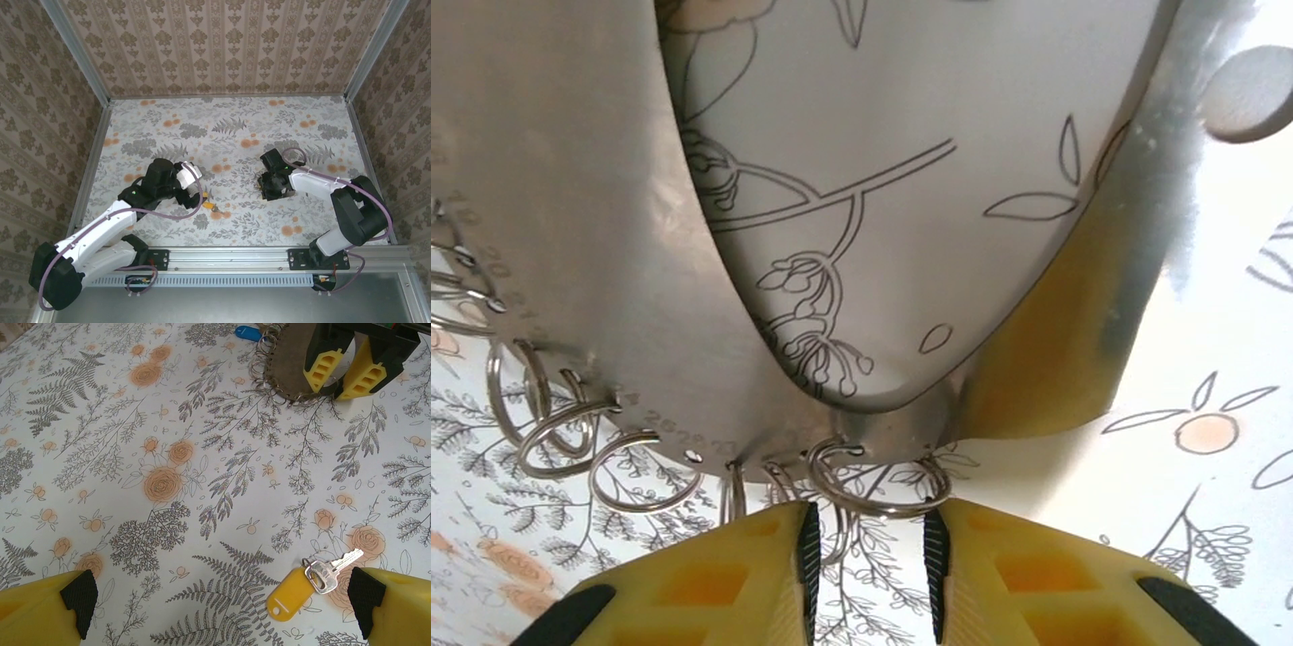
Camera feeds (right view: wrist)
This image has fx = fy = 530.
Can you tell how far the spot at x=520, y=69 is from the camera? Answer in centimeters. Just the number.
6.8
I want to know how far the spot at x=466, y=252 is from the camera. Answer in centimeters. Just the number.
9.0
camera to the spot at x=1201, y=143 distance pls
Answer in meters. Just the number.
0.054
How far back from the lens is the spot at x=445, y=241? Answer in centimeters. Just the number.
8.9
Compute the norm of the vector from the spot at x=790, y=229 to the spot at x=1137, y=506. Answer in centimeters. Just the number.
7.4
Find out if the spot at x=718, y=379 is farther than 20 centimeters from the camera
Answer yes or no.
no
